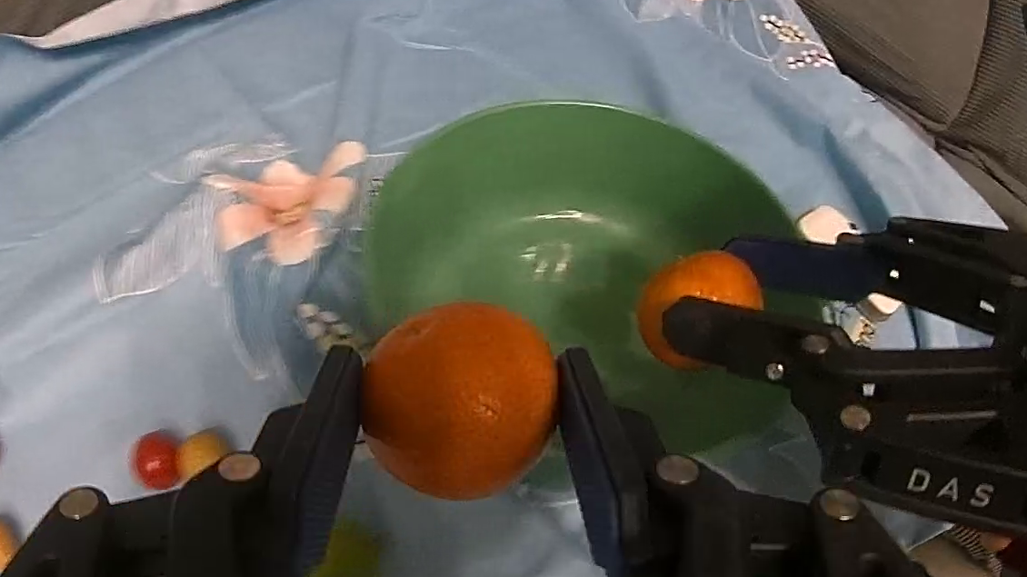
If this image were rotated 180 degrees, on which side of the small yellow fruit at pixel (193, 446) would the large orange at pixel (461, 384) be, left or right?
Left.
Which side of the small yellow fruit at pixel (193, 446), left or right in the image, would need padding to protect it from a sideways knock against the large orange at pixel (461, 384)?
Right.
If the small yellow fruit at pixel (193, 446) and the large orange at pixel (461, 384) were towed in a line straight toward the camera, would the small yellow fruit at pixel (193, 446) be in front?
No.
